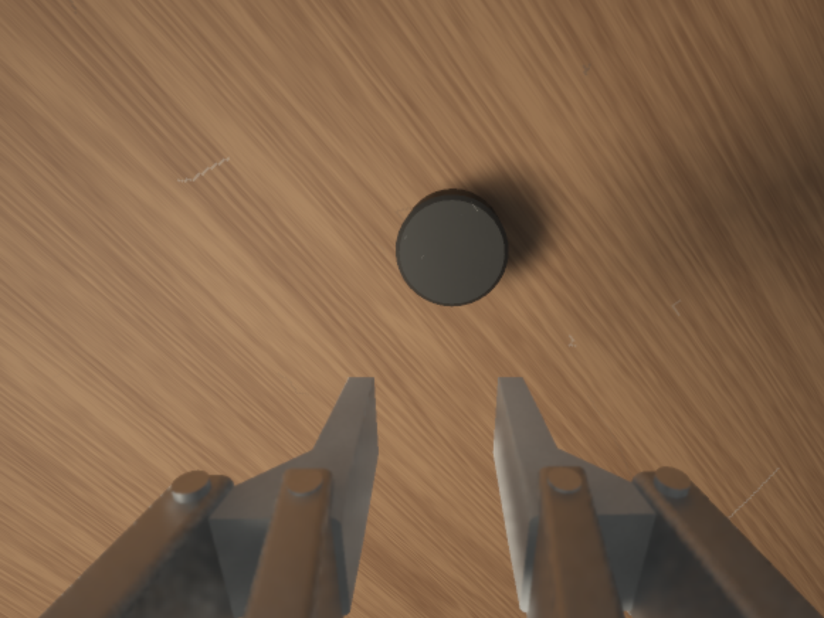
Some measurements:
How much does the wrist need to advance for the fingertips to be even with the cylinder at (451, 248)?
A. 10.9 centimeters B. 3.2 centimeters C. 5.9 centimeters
C
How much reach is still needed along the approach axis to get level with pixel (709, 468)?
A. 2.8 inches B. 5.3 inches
A
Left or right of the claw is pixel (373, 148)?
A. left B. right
A
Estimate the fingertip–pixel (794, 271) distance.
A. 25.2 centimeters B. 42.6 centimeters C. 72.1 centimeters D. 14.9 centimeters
D
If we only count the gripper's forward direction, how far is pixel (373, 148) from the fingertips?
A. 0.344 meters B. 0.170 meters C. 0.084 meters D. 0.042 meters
C
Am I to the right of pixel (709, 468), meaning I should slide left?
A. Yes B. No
B
